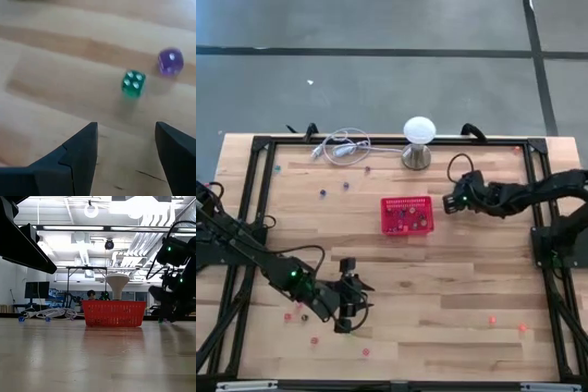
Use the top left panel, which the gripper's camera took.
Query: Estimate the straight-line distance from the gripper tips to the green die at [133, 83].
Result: approximately 30 millimetres
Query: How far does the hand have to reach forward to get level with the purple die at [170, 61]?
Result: approximately 27 millimetres
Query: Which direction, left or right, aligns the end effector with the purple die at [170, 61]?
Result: right
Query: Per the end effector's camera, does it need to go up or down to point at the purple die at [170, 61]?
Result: up
